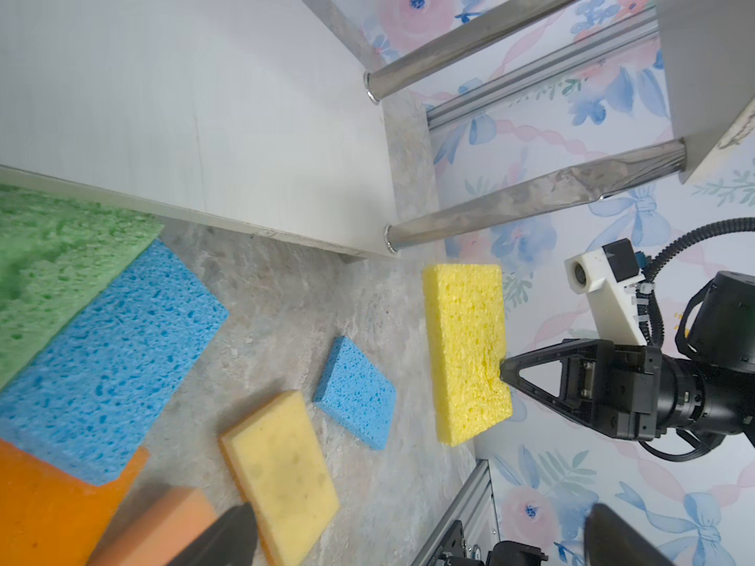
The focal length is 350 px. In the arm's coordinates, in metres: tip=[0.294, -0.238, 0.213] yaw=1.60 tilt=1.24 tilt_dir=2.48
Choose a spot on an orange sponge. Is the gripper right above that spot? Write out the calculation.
Orange sponge: pixel (17, 521)
Where the gripper would land: (94, 499)
Error right in the picture ≈ -0.025 m
Error up in the picture ≈ -0.006 m
Picture right, in the arm's axes = (cos(yaw), sin(yaw)) = (cos(1.60), sin(1.60)) = (-0.029, 1.000)
Picture up, in the arm's axes = (-sin(yaw), cos(yaw)) = (-1.000, -0.029)
Move = error right * picture right + error up * picture up = -0.025 * (-0.029, 1.000) + (-0.006) * (-1.000, -0.029) = (0.007, -0.025) m
Target = tip + move = (0.294, -0.238) + (0.007, -0.025) = (0.301, -0.263) m
Distance to move = sqrt(0.007^2 + (-0.025)^2) = 0.026 m
Lined up (within 0.02 m)? 0.026 >= 0.02, so no
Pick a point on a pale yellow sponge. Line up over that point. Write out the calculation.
Pale yellow sponge: pixel (464, 297)
Where the gripper would land: (94, 499)
Error right in the picture ≈ 0.137 m
Error up in the picture ≈ 0.123 m
Picture right, in the arm's axes = (cos(yaw), sin(yaw)) = (cos(1.60), sin(1.60)) = (-0.029, 1.000)
Picture up, in the arm's axes = (-sin(yaw), cos(yaw)) = (-1.000, -0.029)
Move = error right * picture right + error up * picture up = 0.137 * (-0.029, 1.000) + 0.123 * (-1.000, -0.029) = (-0.127, 0.133) m
Target = tip + move = (0.294, -0.238) + (-0.127, 0.133) = (0.167, -0.105) m
Distance to move = sqrt((-0.127)^2 + 0.133^2) = 0.184 m
Already lined up (within 0.02 m)? 0.184 >= 0.02, so no
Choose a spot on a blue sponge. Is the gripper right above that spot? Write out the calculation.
Blue sponge: pixel (355, 395)
Where the gripper would land: (94, 499)
Error right in the picture ≈ 0.212 m
Error up in the picture ≈ 0.079 m
Picture right, in the arm's axes = (cos(yaw), sin(yaw)) = (cos(1.60), sin(1.60)) = (-0.029, 1.000)
Picture up, in the arm's axes = (-sin(yaw), cos(yaw)) = (-1.000, -0.029)
Move = error right * picture right + error up * picture up = 0.212 * (-0.029, 1.000) + 0.079 * (-1.000, -0.029) = (-0.085, 0.210) m
Target = tip + move = (0.294, -0.238) + (-0.085, 0.210) = (0.209, -0.028) m
Distance to move = sqrt((-0.085)^2 + 0.210^2) = 0.227 m
Lined up (within 0.02 m)? 0.227 >= 0.02, so no
